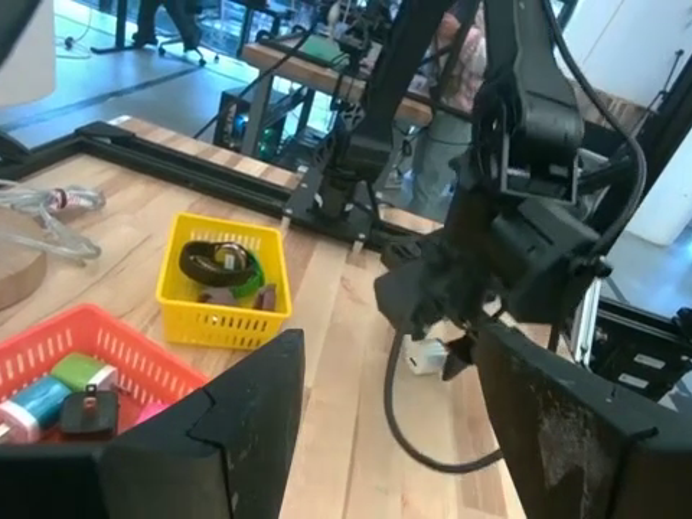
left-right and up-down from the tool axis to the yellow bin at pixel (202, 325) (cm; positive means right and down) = (-14, 13)
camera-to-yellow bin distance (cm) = 40
